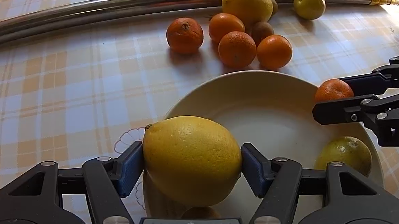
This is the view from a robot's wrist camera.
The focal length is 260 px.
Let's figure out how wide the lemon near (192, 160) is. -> ~5cm.
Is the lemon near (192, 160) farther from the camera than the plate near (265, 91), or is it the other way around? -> The plate.
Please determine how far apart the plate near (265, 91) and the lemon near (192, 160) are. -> ~13cm.
